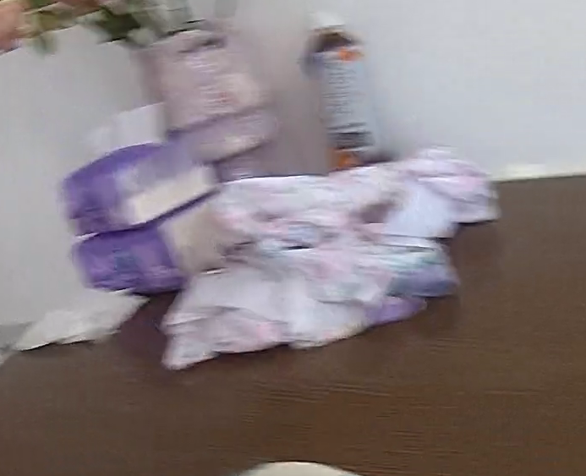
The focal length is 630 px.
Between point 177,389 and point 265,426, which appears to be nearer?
point 265,426

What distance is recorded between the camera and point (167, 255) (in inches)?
23.16

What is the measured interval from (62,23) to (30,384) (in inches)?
15.21

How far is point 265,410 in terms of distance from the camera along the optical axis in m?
0.357

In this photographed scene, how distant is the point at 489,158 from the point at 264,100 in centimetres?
25.2

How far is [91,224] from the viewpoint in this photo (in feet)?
2.027

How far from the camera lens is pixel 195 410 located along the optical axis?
0.384 metres

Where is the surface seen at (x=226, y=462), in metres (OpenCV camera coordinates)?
(-0.037, 0.118, 0.320)

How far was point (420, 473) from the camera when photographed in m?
0.264

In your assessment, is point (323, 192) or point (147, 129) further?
point (147, 129)

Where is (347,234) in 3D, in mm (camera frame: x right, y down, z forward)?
(39, -3, 459)

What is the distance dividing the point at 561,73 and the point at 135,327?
472 mm

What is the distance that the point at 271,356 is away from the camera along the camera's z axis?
419 mm

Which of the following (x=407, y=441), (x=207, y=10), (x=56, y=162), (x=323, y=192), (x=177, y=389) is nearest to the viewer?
(x=407, y=441)

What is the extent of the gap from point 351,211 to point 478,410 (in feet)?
0.706

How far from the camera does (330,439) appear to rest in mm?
310

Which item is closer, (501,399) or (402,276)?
(501,399)

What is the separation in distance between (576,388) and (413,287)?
0.149m

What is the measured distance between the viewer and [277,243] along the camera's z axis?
0.455 m

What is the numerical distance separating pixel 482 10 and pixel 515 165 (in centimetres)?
16.6

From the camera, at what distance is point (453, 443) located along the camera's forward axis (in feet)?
0.905

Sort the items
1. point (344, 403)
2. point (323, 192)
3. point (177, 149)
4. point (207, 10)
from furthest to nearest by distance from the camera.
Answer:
1. point (207, 10)
2. point (177, 149)
3. point (323, 192)
4. point (344, 403)

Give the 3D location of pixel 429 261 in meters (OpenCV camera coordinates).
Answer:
(0.096, 0.016, 0.440)
